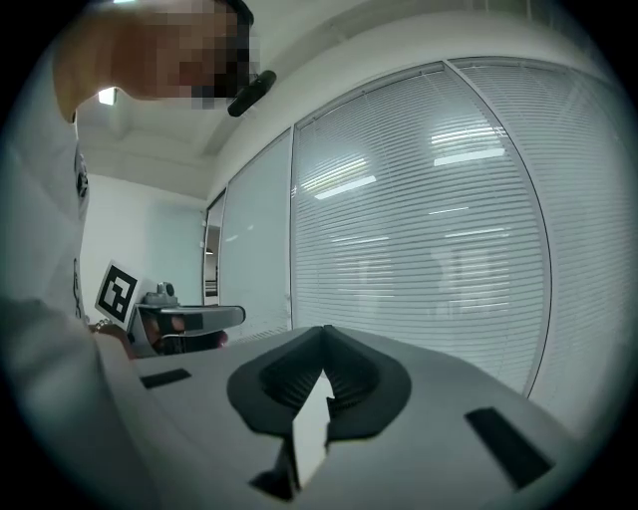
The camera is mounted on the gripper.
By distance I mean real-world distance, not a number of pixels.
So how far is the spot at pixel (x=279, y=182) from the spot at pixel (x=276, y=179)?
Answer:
about 2.1 inches
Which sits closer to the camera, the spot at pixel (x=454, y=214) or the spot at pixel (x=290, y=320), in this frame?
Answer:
the spot at pixel (x=454, y=214)
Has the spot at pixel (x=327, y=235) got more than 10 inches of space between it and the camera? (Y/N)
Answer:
Y
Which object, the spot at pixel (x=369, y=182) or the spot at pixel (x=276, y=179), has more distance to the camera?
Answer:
the spot at pixel (x=276, y=179)
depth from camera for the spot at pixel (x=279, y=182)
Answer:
about 37.7 inches
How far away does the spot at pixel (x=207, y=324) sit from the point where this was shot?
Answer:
about 5.9 inches
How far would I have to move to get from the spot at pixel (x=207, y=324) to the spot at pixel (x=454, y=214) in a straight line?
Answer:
about 27.0 inches
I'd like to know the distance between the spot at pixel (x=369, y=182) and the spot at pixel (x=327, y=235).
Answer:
about 11.9 inches
